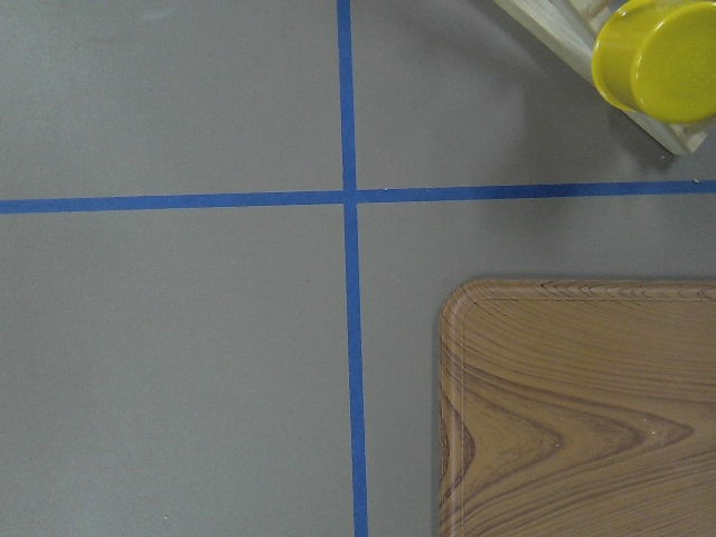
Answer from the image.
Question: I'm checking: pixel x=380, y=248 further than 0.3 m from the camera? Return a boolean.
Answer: True

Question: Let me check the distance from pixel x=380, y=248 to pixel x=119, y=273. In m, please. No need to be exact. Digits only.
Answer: 0.20

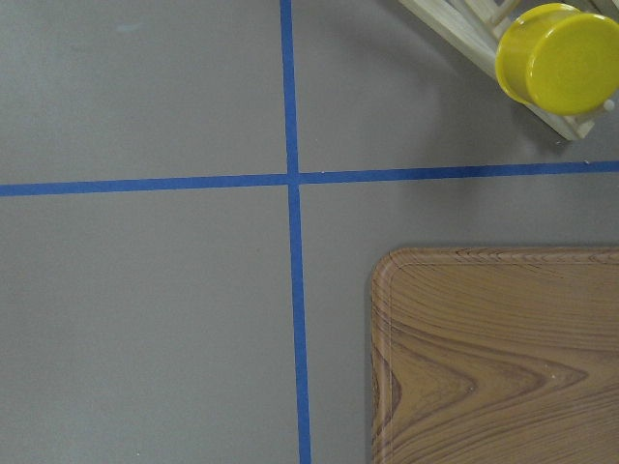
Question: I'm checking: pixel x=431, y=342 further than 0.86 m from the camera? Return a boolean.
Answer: False

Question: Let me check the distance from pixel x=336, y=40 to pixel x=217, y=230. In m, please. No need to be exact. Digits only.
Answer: 0.20

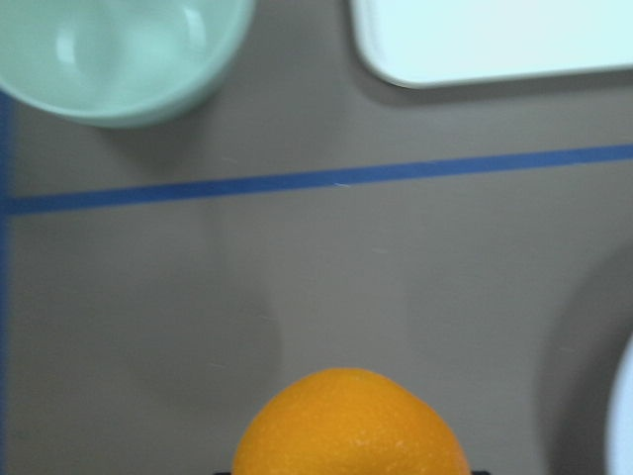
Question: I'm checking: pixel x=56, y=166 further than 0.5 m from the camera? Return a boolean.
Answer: False

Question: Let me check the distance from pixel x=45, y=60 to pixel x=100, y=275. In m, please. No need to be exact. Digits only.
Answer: 0.12

